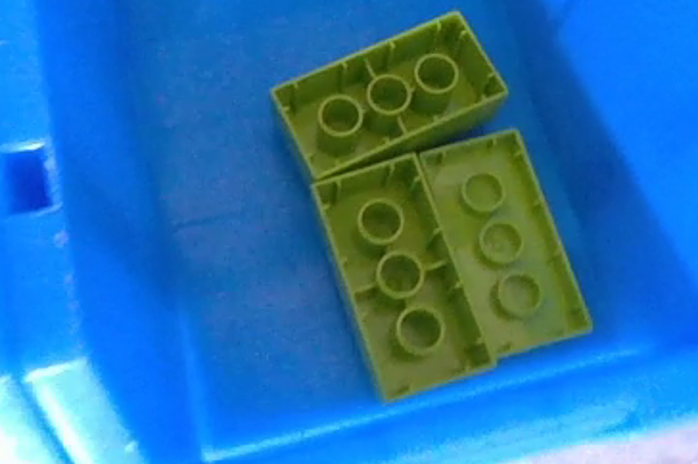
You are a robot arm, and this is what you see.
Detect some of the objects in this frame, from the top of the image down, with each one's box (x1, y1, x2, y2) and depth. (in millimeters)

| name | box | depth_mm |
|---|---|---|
| olive green toy brick | [272, 12, 508, 180] | 234 |
| olive green toy brick | [420, 130, 593, 359] | 222 |
| olive green toy brick | [313, 153, 495, 401] | 209 |

